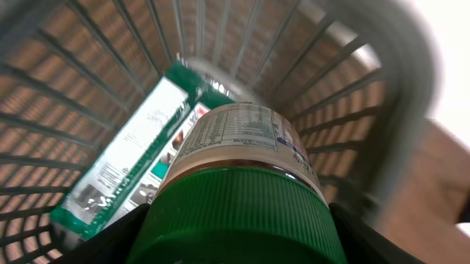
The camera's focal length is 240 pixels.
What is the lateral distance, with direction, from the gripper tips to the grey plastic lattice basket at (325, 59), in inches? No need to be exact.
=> Right by 4 in.
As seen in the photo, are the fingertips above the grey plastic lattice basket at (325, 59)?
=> No.
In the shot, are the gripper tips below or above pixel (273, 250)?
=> Above.
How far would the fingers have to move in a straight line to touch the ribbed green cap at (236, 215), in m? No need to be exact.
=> About 0.04 m.
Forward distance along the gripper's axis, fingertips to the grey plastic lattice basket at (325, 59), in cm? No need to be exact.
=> About 19 cm.
